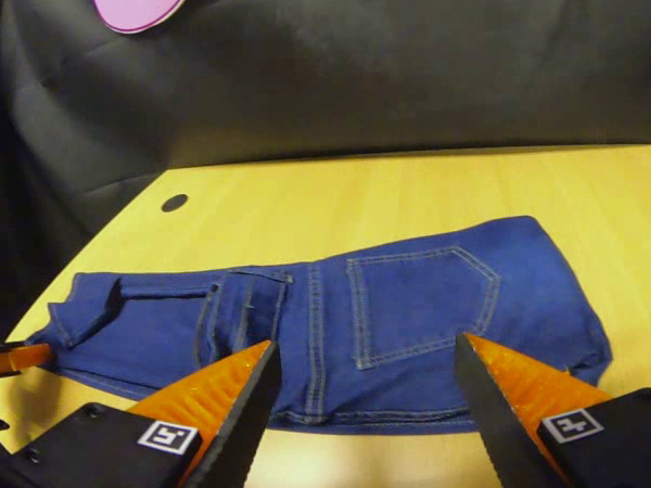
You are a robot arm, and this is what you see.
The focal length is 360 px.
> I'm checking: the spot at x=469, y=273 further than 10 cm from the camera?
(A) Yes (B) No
(A)
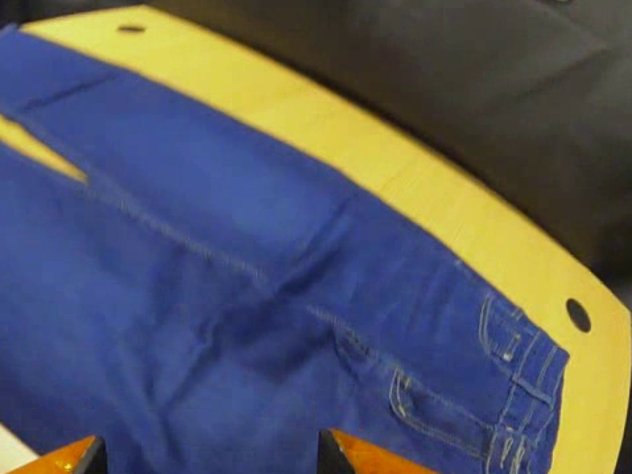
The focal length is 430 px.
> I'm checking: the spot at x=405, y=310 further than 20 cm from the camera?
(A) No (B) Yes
(B)
